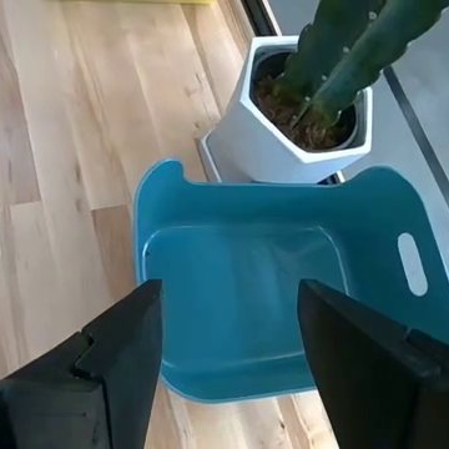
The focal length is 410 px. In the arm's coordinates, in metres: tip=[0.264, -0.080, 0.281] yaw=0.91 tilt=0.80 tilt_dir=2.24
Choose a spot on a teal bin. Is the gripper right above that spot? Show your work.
Teal bin: pixel (235, 238)
Where the gripper would land: (136, 371)
Gap right in the image: about 0.099 m
Gap up in the image: about 0.139 m
Image right, in the arm's axes = (cos(yaw), sin(yaw)) = (cos(0.91), sin(0.91)) = (0.614, 0.790)
Image up, in the arm's axes = (-sin(yaw), cos(yaw)) = (-0.790, 0.614)
Move = gap right * image right + gap up * image up = 0.099 * (0.614, 0.790) + 0.139 * (-0.790, 0.614) = (-0.049, 0.164) m
New position = tip + move = (0.264, -0.080) + (-0.049, 0.164) = (0.215, 0.084) m
Length of the move = sqrt((-0.049)^2 + 0.164^2) = 0.171 m
Lined up (within 0.02 m)? 0.171 >= 0.02, so no
